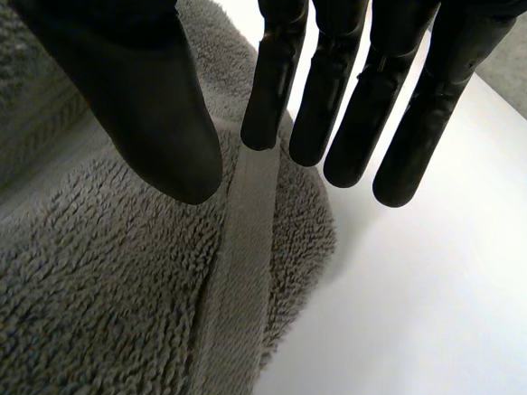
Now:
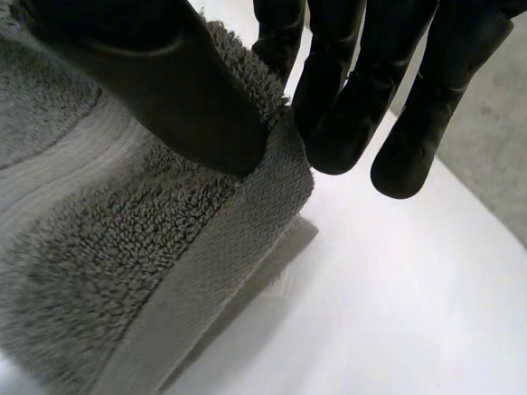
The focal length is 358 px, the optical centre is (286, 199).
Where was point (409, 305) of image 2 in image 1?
out of view
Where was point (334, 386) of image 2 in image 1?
out of view
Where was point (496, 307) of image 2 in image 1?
out of view
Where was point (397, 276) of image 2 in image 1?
out of view
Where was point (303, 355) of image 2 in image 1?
out of view
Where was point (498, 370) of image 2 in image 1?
out of view
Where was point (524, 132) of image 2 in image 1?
out of view
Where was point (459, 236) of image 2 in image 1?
out of view
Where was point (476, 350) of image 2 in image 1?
out of view
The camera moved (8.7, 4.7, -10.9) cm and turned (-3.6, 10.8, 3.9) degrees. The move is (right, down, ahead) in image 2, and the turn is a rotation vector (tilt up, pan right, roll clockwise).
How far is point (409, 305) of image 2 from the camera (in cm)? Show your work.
In image 1: out of view, so can't triangulate
Depth ≈ 33.1 cm
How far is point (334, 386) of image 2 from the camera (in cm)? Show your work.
In image 1: out of view, so can't triangulate
Depth ≈ 23.9 cm
